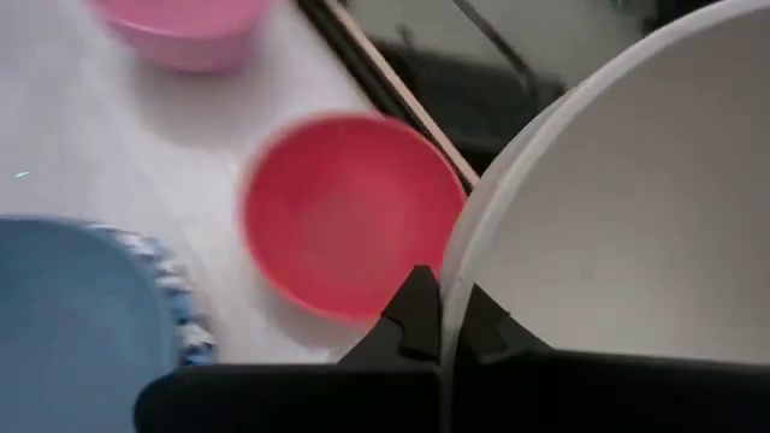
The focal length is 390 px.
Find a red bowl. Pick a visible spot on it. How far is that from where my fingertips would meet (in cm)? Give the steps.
Where the fingertips would meet: at (425, 285), depth ≈ 10.9 cm
Red bowl: at (354, 200), depth ≈ 31.5 cm
Ahead = object depth − fingertip depth = 31.5 − 10.9 = 20.6 cm
Right of the fingertips ≈ -3.8 cm
Down from the fingertips ≈ -3.4 cm
Distance = √(ahead² + right² + down²) = √(20.6² + (-3.8)² + (-3.4)²) = 21.2 cm
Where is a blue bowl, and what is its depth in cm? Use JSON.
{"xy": [89, 342], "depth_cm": 22.3}
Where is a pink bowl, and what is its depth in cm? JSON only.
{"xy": [190, 35], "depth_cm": 28.1}
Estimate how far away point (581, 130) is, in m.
0.104
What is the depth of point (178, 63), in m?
0.309
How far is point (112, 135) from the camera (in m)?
0.315
